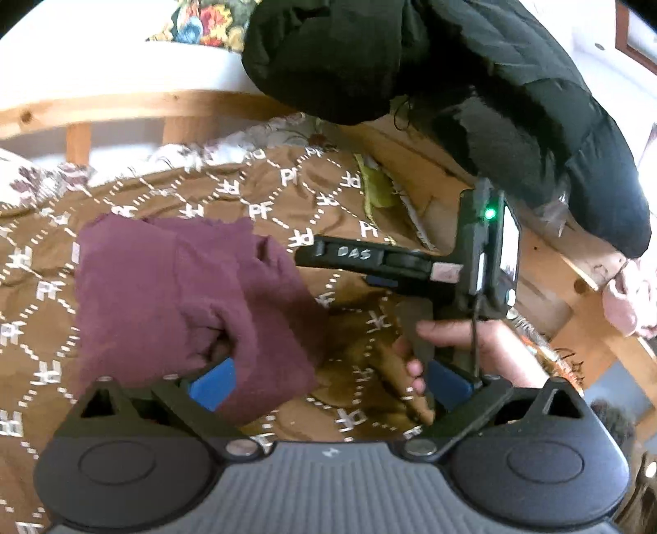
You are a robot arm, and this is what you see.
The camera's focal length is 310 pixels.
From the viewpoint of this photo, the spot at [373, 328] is 33.9 cm away.
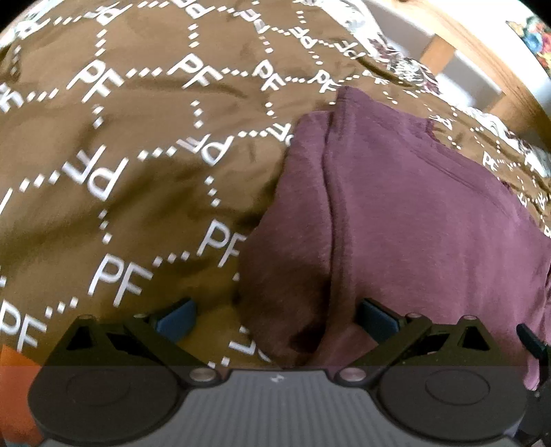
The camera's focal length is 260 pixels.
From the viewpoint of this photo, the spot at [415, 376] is 5.3 cm away.
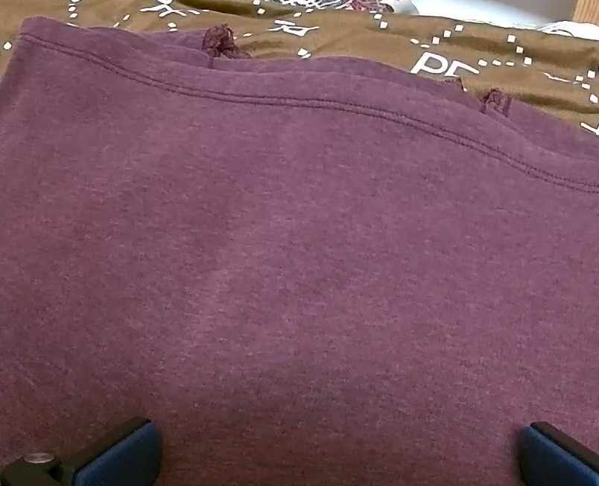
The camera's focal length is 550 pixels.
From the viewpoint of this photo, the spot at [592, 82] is 28.8 cm away.
